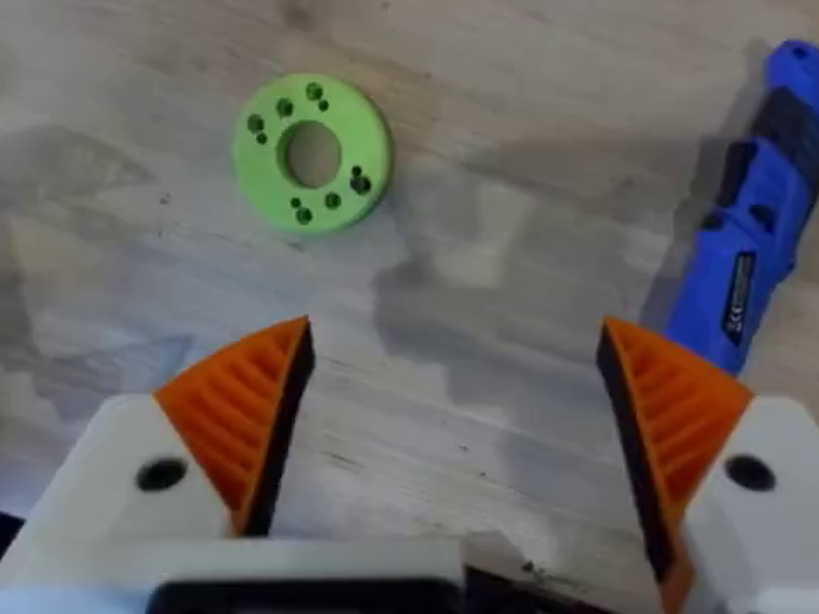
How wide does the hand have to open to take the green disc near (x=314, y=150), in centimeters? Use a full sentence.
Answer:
The breadth of the green disc near (x=314, y=150) is about 9.0 centimeters.
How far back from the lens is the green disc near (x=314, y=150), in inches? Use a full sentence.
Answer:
In this image, the depth of the green disc near (x=314, y=150) is roughly 14.4 inches.
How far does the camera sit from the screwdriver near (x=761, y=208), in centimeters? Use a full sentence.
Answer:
The depth of the screwdriver near (x=761, y=208) is 33.9 centimeters.
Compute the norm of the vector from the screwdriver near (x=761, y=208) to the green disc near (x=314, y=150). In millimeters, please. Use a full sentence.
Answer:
Measured in 3D, the distance from the screwdriver near (x=761, y=208) to the green disc near (x=314, y=150) is 253 millimeters.
